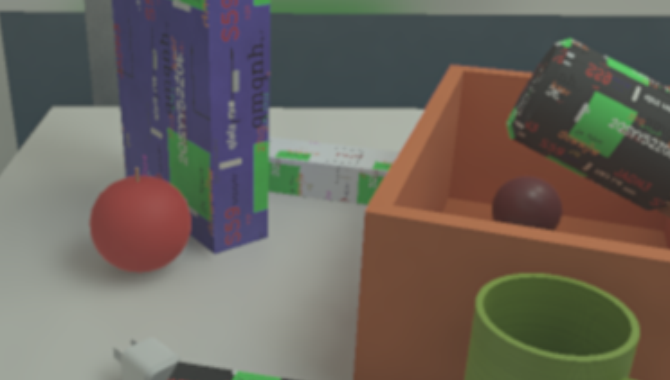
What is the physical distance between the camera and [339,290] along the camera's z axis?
22.09 inches

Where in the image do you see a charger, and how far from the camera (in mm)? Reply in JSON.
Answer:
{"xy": [146, 368], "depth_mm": 425}

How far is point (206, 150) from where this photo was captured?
1.864ft

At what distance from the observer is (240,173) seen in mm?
586

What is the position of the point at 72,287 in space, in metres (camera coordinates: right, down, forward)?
(-0.190, 0.070, 0.546)

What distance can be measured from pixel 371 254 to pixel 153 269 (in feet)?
0.68

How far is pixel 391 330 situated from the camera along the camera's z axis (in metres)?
0.43

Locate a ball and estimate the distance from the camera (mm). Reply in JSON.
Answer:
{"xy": [528, 204], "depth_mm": 599}

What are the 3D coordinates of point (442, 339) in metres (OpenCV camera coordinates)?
(0.057, 0.081, 0.426)

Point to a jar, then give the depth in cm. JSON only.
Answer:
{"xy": [624, 132], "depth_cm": 47.7}

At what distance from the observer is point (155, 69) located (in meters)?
0.60

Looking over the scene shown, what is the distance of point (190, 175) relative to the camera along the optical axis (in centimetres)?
59.9

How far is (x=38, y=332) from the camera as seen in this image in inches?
19.45

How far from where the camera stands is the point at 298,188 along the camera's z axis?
27.54 inches
